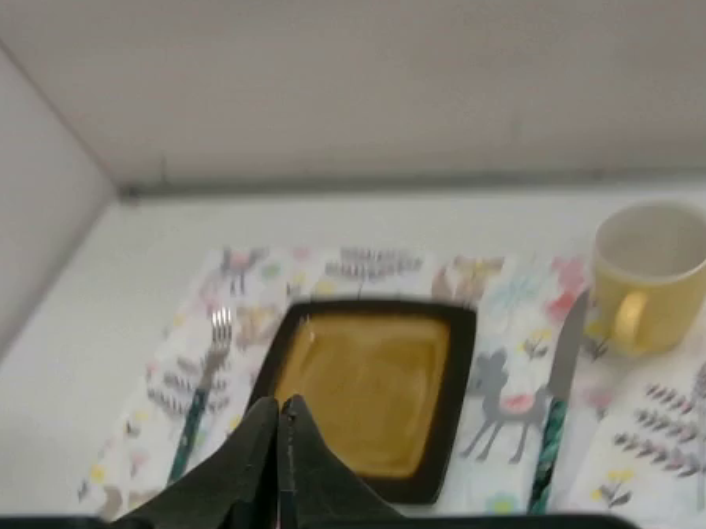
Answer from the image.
**Give the distance from the end effector fingertips to the knife. Roughly is fine.**
About 44 centimeters.

**how far in front of the tool tip is the yellow mug, along the approach
Roughly is fine.**
About 25 centimeters.

**Determine if the yellow mug is positioned left of the end effector. (Y/N)**
N.

**With respect to the gripper, is the dark square plate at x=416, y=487 located on the left or on the right?**
Right.

